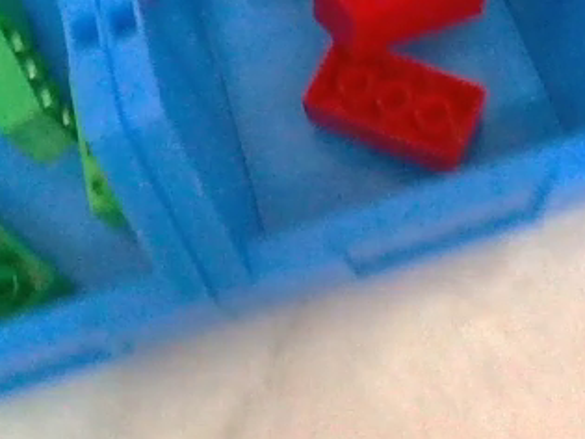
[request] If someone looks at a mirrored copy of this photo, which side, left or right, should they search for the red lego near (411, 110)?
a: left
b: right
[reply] a
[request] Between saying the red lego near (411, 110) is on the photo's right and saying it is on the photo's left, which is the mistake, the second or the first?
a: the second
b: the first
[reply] a
